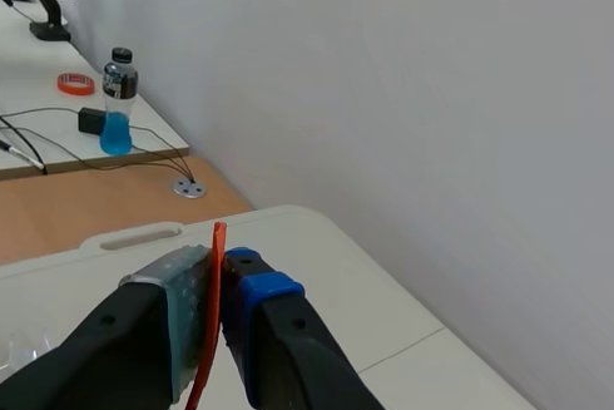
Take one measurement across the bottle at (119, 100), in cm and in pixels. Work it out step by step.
Real size: about 22.2 cm
Endpoints: (117, 155), (121, 48)
Size in the image = sqrt((121 - 117)^2 + (155 - 48)^2) = 107 px
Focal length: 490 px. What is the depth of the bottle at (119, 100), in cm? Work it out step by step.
Distance = focal length * real size / size in the image = 490 * 22.2 / 107 = 101.7 cm
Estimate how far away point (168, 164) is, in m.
1.111
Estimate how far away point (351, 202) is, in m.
0.840
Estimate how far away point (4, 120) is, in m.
1.047
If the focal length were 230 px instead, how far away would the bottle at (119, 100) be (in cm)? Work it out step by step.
Distance = focal length * real size / size in the image = 230 * 22.2 / 107 = 47.7 cm
